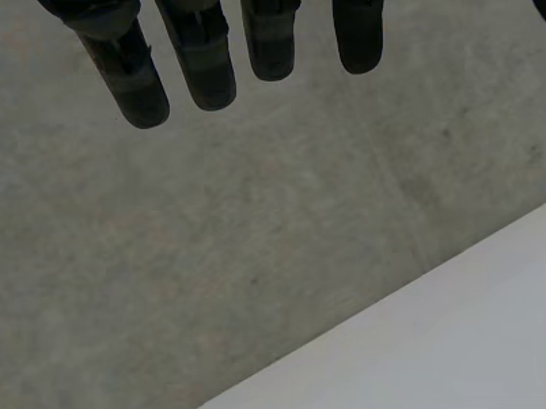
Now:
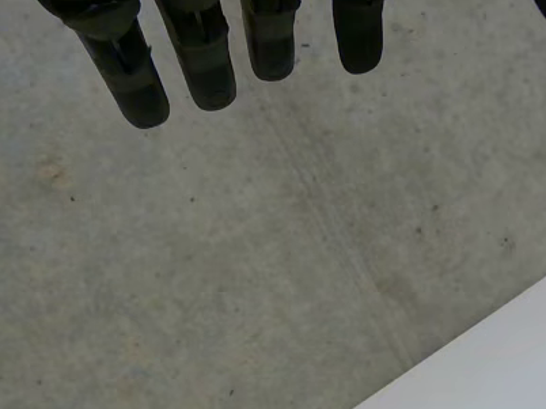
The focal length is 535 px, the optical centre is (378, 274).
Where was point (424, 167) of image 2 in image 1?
[455, 67]
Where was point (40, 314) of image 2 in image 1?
[70, 192]
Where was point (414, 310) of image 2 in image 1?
[437, 213]
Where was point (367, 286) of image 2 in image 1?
[391, 185]
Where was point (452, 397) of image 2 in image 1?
[471, 294]
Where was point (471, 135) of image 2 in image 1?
[506, 35]
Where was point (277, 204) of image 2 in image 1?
[305, 96]
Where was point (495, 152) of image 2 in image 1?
[529, 56]
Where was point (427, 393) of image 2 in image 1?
[445, 291]
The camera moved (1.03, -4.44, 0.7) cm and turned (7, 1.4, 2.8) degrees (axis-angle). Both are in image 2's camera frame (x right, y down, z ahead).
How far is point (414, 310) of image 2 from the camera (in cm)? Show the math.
In image 1: (437, 213)
Lens distortion: small
With the camera's turn undone = (437, 213) rotated by (-7, -1.4, -2.8) degrees = (422, 276)
Disparity in y = 276 − 310 = -34 px
Pixels from centre = 276 − 274 = 2 px
Depth = (focal length × move down − pixels from centre × move ahead) ÷ disparity = (535 × (-4.44) − 2 × 0.7) ÷ (-34) = (-2375.4 − 1.4) ÷ (-34) = -2376.8 ÷ (-34) = 69.9 cm
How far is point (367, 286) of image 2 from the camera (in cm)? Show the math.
In image 1: (391, 185)
Lens distortion: small
With the camera's turn undone = (391, 185) rotated by (-7, -1.4, -2.8) degrees = (375, 251)
Disparity in y = 251 − 286 = -35 px
Pixels from centre = 251 − 274 = -23 px
Depth = (focal length × move down − pixels from centre × move ahead) ÷ disparity = (535 × (-4.44) − (-23) × 0.7) ÷ (-35) = (-2375.4 − (-16.1)) ÷ (-35) = -2359.3 ÷ (-35) = 67.4 cm
